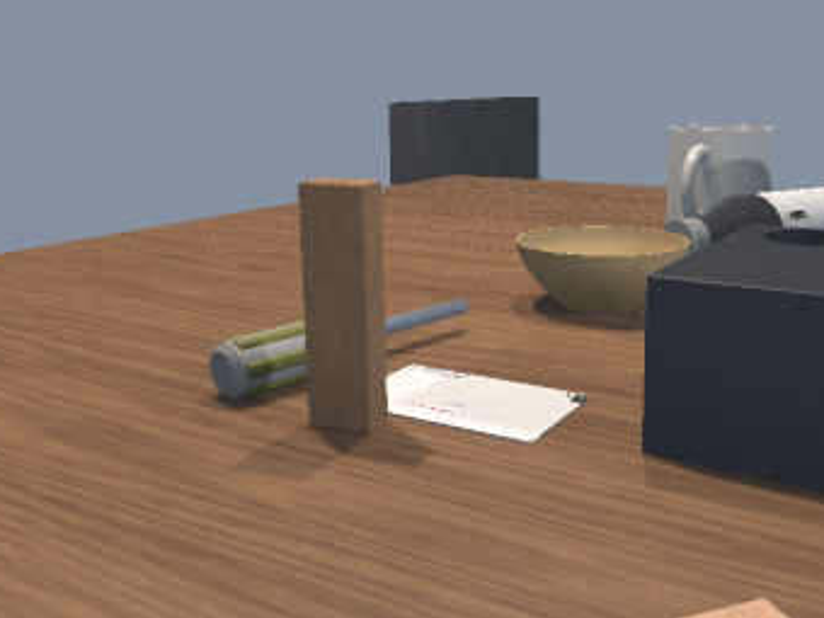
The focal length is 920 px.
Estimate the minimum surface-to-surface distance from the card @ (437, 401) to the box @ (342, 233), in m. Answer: 0.006 m.
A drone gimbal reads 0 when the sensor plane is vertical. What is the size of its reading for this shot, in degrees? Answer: 14 deg.
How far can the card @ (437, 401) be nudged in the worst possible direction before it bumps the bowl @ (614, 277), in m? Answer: 0.102 m.
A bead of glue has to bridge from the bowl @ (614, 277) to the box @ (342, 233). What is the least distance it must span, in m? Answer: 0.156 m.
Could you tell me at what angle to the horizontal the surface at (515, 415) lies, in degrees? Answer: 0 deg.
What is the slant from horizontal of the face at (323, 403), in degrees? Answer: 90 deg.
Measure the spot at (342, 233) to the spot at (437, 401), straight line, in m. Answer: 0.084 m.
